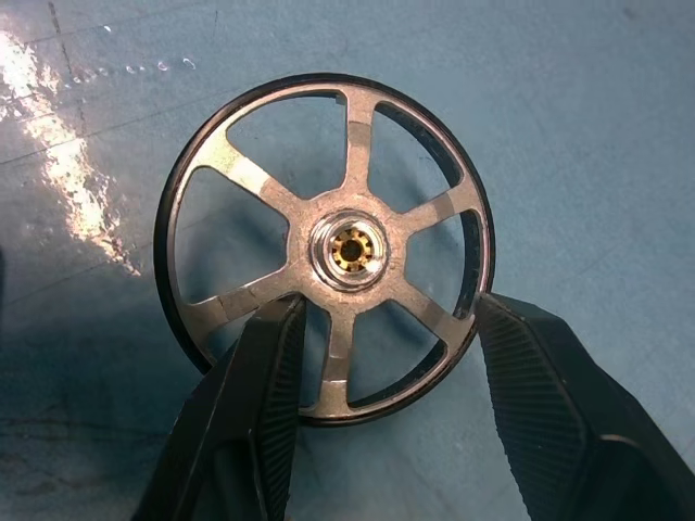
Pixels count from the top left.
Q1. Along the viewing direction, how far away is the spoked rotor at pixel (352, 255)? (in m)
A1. around 0.099 metres

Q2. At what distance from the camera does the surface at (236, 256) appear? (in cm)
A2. around 12.0 centimetres

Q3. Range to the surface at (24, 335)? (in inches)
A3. around 4.0 inches

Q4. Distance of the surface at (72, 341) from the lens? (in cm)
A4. around 10.4 centimetres

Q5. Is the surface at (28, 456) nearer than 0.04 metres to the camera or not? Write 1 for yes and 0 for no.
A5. 0

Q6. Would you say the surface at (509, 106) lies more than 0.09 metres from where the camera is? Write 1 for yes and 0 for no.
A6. 1

